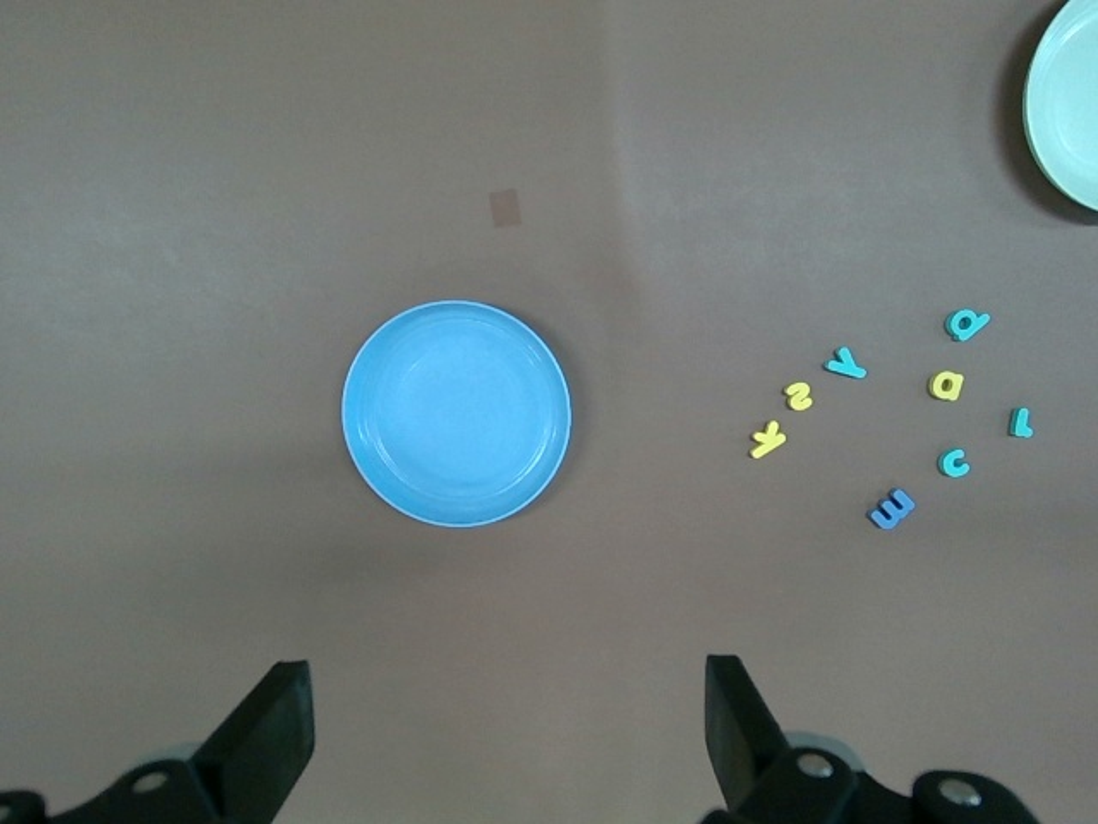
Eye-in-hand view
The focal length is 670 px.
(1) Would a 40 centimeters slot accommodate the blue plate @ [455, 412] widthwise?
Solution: Yes
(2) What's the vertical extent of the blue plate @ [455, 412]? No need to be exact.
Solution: 2 centimeters
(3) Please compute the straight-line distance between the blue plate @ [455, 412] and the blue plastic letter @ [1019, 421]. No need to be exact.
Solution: 50 centimeters
